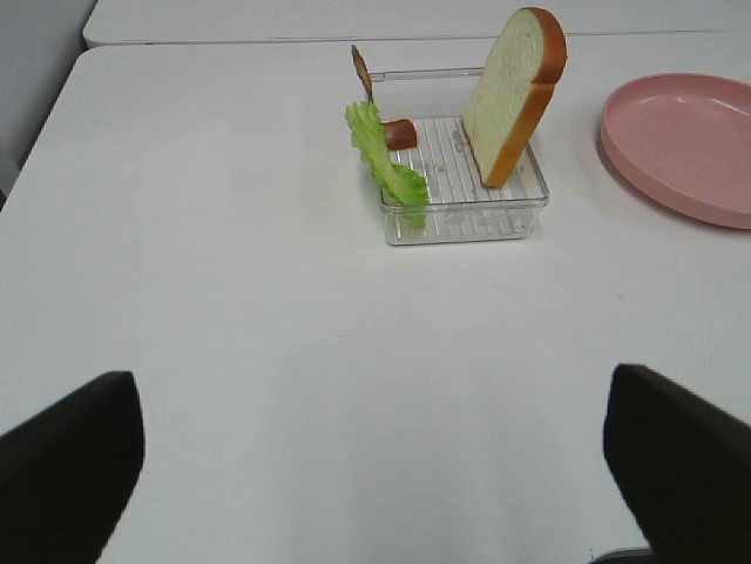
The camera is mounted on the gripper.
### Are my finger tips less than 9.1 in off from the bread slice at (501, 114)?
no

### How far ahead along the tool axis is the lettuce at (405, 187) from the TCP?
35.2 cm.

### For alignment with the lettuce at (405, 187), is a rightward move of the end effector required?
yes

